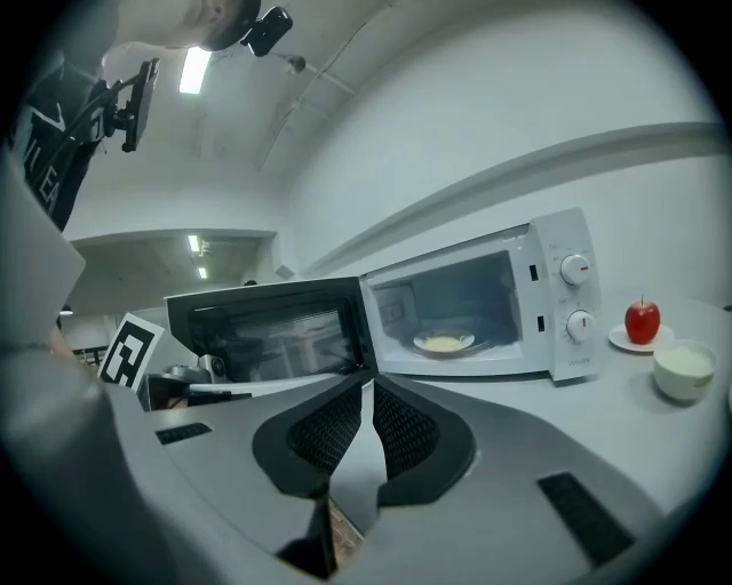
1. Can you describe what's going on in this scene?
A gripper is facing a white countertop appliance in a pale room, with a person partly visible at the left. Some food items and dishes are set out on the white table, and black-and-white marker patterns can be seen on the left side.
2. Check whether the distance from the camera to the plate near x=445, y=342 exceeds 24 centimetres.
Yes.
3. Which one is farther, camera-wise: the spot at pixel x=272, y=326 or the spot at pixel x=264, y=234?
The spot at pixel x=264, y=234.
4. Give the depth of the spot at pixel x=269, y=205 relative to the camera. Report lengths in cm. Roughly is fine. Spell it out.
Two hundred twelve centimetres.
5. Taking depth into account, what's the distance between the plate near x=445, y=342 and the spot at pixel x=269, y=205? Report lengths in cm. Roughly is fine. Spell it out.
Two hundred sixty-nine centimetres.
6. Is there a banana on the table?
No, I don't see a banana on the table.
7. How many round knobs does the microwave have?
Two knobs.
